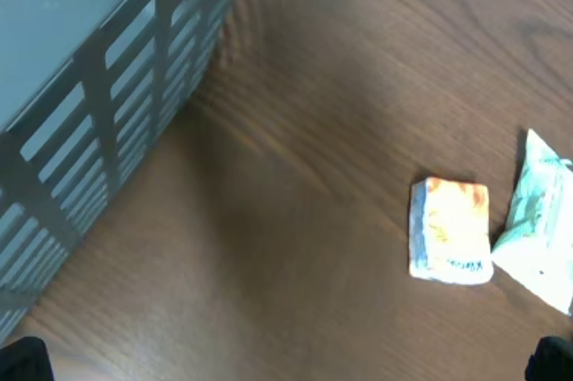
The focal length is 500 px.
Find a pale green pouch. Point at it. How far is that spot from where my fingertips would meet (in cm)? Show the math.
Where the fingertips would meet: at (280, 366), depth ≈ 9.5 cm
Pale green pouch: at (538, 250), depth ≈ 36.3 cm
Forward = object depth - fingertip depth = 36.3 - 9.5 = 26.8 cm
Right of the fingertips ≈ 18.6 cm
Down from the fingertips ≈ 1.0 cm
Straight-line distance = sqrt(forward^2 + right^2 + down^2) = sqrt(26.8^2 + 18.6^2 + 1.0^2) = 32.6 cm
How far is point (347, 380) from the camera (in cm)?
34.3
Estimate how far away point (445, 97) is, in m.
0.427
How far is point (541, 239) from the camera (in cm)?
36.4
